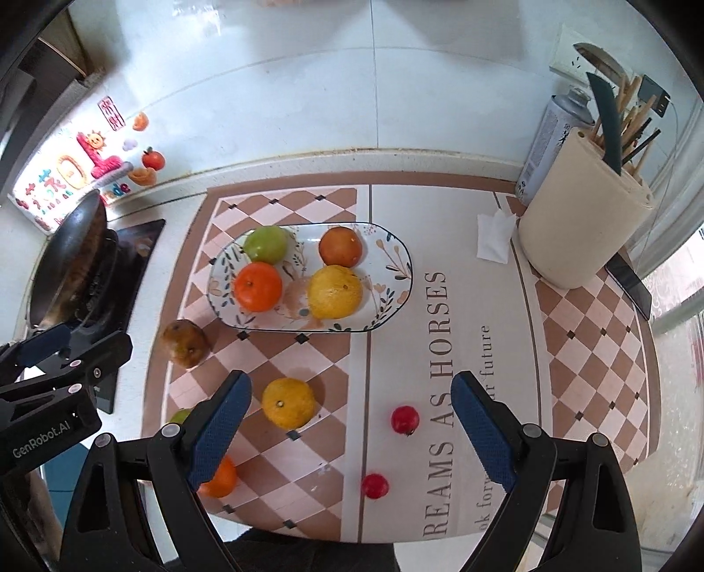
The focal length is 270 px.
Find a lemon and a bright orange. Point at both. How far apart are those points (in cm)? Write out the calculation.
Lemon: at (335, 287), depth ≈ 28.5 cm
Bright orange: at (258, 287), depth ≈ 30.5 cm
Difference in the image plane ≈ 9.2 cm
Depth difference = 30.5 - 28.5 = 2.0 cm
Total distance = √(difference in the image plane² + depth difference²) = √(9.2² + 2.0²) = 9.4 cm
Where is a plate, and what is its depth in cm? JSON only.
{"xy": [385, 269], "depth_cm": 35.1}
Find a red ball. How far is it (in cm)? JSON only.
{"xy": [375, 485], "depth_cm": 23.5}
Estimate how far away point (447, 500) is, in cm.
23.4
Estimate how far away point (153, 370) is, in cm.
32.6
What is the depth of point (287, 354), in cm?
32.4
